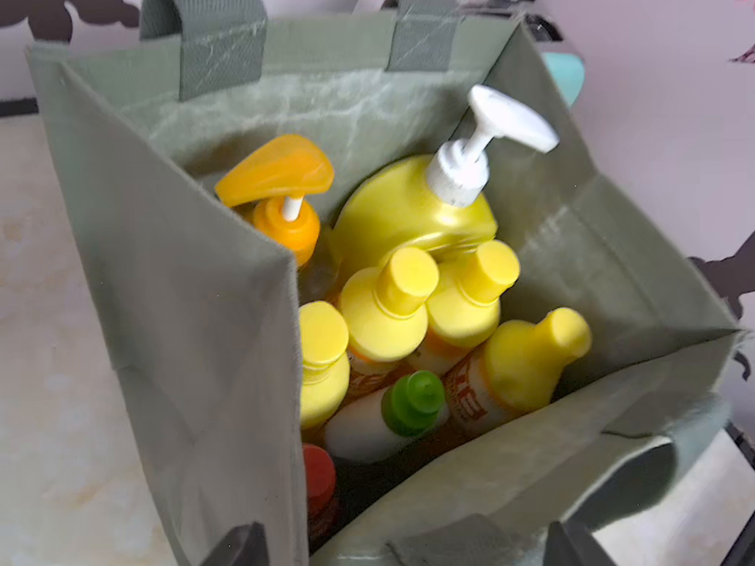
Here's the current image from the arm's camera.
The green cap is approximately 1.6 in in width.
